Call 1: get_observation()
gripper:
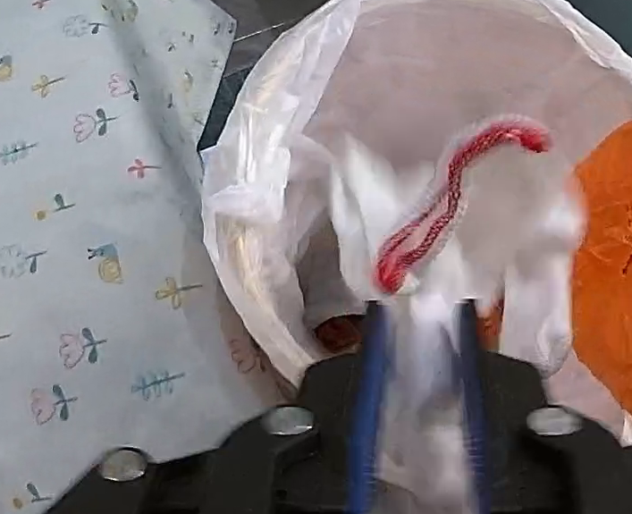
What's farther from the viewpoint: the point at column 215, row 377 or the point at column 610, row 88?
The point at column 610, row 88
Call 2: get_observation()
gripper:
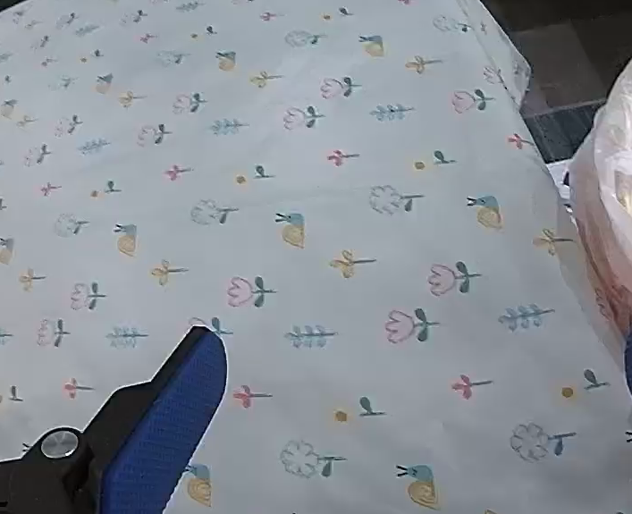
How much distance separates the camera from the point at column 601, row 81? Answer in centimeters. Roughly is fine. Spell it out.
Eighty centimetres
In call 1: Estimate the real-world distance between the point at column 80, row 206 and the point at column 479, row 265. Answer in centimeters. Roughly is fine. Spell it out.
Nineteen centimetres
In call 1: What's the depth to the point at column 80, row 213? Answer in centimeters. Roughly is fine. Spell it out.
Twenty-four centimetres
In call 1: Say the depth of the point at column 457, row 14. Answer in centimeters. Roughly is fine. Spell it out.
Twenty-eight centimetres
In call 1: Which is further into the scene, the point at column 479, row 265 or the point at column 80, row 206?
The point at column 80, row 206
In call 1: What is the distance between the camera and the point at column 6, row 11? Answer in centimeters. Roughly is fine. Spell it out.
Twenty-eight centimetres
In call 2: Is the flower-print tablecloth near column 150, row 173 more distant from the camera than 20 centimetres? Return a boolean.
True
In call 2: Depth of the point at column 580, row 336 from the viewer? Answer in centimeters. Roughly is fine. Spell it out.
Twenty-two centimetres
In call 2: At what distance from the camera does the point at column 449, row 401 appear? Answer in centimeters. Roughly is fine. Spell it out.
Twenty-three centimetres
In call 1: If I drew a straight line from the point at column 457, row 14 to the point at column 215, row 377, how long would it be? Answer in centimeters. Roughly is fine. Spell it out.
Twenty-two centimetres
